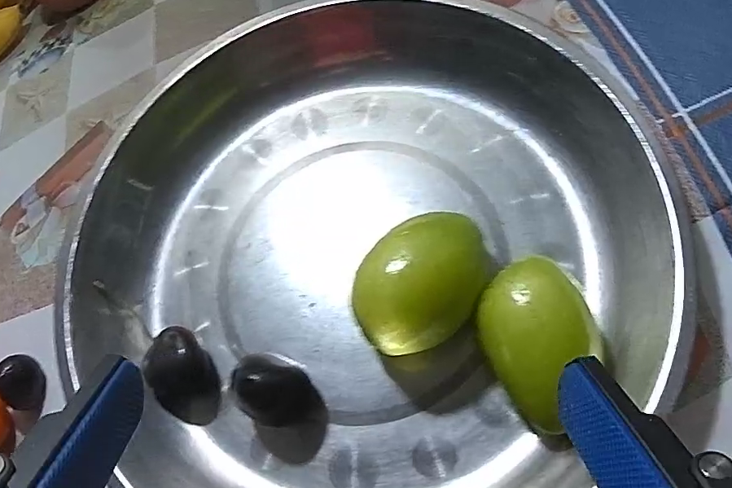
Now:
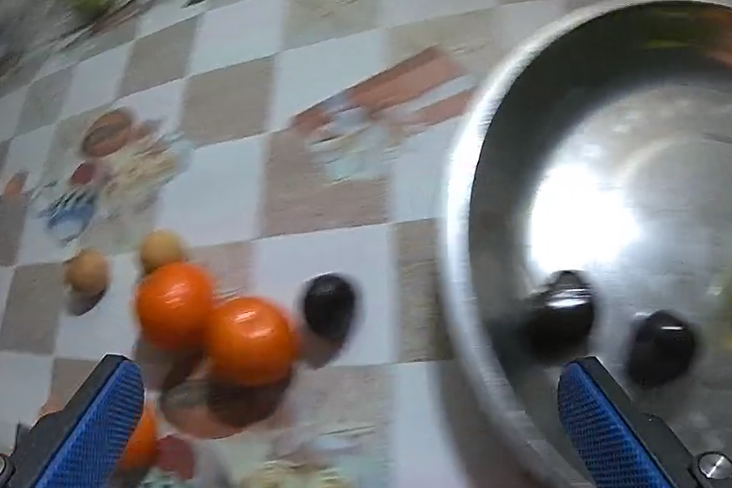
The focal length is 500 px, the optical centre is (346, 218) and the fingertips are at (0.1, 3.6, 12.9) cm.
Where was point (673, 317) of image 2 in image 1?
[265, 363]
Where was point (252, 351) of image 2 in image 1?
out of view
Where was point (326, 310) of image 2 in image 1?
[17, 387]
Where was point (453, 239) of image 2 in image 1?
[64, 316]
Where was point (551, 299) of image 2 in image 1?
[154, 358]
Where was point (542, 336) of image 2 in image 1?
[158, 392]
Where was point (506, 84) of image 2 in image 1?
[111, 156]
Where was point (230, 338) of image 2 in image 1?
out of view
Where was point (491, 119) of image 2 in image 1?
[92, 195]
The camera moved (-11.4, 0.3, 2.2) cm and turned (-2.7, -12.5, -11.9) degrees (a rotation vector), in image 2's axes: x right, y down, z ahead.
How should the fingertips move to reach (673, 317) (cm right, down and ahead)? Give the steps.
Match in image 1: (265, 363)
Lens distortion: too large to triangulate
Depth ≈ 14.3 cm
Right of the camera ≈ 11.2 cm
Down from the camera ≈ 3.4 cm
From the fingertips = (right, down, depth) - fingertips = (11.2, 3.4, 14.3) - (0.1, 3.6, 12.9) = (11.1, -0.2, 1.4) cm
Would closing now pinch that exact spot? no
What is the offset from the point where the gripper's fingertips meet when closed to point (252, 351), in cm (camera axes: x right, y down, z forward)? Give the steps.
Match in image 1: out of view, so can't triangulate
Depth ≈ 18.4 cm
Right of the camera ≈ -3.6 cm
Down from the camera ≈ 5.1 cm
From the fingertips = (right, down, depth) - fingertips = (-3.6, 5.1, 18.4) - (0.1, 3.6, 12.9) = (-3.7, 1.5, 5.5) cm
Would closing now pinch that exact spot? no
